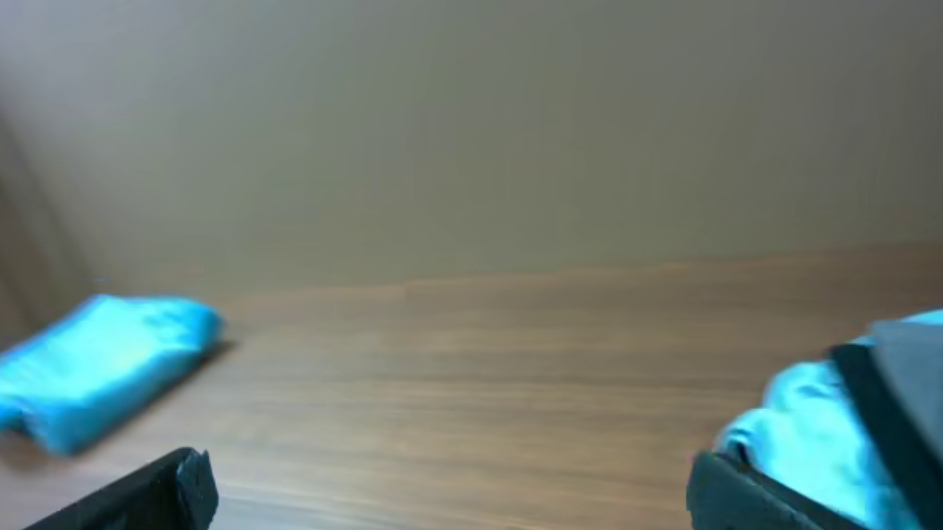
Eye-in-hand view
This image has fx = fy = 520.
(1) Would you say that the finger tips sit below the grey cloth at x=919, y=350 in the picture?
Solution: yes
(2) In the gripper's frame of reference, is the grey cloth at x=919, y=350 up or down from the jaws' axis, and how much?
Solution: 0.102 m down
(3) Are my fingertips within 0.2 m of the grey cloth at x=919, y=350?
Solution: no
